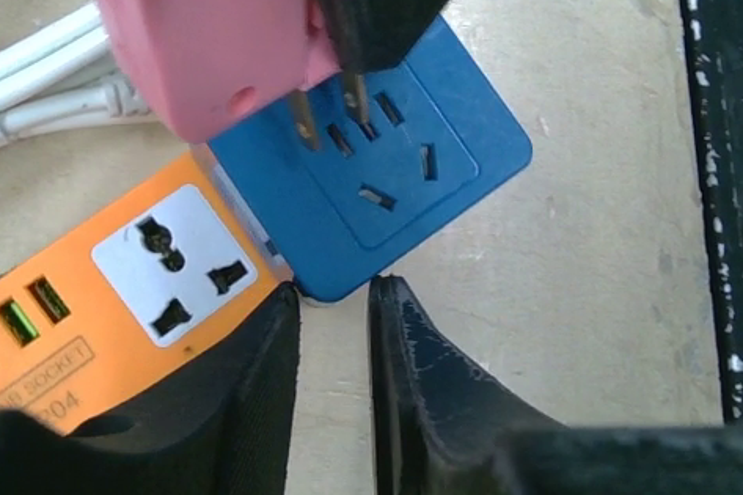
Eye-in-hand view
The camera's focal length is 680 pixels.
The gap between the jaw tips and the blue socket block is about 0.9 in.
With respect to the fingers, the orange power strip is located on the left.
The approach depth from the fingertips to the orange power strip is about 0.8 in.
